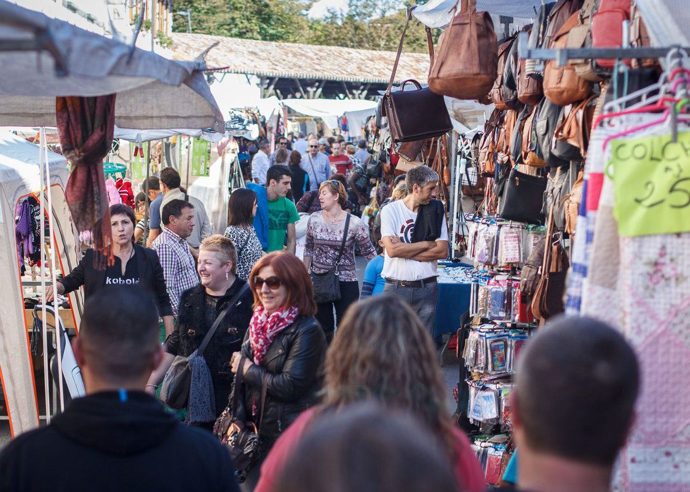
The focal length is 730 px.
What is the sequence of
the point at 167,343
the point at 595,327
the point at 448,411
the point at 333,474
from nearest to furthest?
the point at 333,474 → the point at 595,327 → the point at 448,411 → the point at 167,343

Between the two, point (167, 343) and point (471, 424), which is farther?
point (471, 424)

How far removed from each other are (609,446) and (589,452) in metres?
0.05

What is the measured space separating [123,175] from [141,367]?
1024 centimetres

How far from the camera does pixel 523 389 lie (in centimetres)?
158

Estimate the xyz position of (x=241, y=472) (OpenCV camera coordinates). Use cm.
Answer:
(-50, 110, 355)

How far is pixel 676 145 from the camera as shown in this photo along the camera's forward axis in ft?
7.04

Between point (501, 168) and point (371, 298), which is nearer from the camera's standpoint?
point (371, 298)

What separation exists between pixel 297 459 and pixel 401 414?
188 millimetres

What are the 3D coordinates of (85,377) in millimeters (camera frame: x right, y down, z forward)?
(-745, 377, 2096)

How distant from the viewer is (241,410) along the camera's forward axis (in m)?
3.63

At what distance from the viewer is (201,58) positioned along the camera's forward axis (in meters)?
3.13

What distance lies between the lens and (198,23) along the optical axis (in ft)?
144

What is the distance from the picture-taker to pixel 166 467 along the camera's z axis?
194cm

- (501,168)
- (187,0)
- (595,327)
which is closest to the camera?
(595,327)

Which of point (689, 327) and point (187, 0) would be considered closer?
point (689, 327)

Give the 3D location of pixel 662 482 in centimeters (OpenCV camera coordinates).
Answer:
(94, 70, 216)

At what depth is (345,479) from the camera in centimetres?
98

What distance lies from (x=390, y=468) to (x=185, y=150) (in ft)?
37.4

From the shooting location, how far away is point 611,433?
1.52m

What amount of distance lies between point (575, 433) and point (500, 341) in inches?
145

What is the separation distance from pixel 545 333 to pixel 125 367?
1124 millimetres

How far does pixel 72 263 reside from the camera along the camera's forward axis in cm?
611
